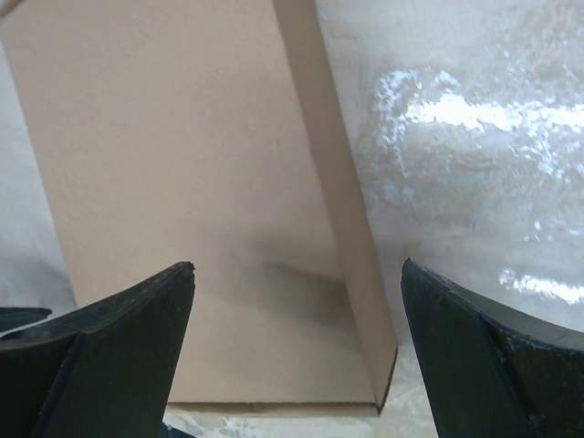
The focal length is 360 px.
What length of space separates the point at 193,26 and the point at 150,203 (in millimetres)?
91

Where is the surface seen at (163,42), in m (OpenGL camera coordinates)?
(-0.066, 0.088, -0.172)

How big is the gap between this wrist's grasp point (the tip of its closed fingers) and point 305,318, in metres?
0.032

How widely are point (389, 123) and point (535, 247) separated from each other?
0.323 feet

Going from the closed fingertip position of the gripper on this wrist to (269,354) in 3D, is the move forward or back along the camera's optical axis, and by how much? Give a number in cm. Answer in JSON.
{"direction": "forward", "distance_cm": 2.9}

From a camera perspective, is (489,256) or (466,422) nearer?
(466,422)

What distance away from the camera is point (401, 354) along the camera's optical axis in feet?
0.714

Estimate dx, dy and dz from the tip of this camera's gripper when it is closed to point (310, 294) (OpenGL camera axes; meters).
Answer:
(0.007, -0.014, -0.014)

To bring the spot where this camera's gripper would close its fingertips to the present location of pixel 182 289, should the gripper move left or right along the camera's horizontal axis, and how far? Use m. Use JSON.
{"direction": "left", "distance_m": 0.043}

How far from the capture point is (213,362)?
0.194m

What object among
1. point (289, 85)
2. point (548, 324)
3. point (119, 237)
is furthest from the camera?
point (119, 237)

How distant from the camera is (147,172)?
19.0cm

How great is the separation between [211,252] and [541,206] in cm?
16.6

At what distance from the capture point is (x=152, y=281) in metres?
0.117

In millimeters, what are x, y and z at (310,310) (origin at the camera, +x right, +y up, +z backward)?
(5, -40, -165)

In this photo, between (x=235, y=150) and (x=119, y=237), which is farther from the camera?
(x=119, y=237)

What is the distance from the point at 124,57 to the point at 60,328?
0.516 ft

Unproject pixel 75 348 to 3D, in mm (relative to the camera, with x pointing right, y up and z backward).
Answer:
(-45, -25, -71)

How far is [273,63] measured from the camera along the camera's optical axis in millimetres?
152

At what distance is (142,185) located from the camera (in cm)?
19.3

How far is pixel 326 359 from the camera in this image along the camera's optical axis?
166 millimetres

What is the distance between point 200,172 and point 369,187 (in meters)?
0.095

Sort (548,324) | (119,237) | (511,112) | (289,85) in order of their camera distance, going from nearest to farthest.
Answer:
(548,324)
(289,85)
(511,112)
(119,237)

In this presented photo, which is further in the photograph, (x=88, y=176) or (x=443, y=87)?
(x=88, y=176)

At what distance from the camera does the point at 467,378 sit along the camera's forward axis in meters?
0.091

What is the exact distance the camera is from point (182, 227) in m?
0.186

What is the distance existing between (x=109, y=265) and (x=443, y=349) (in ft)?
0.624
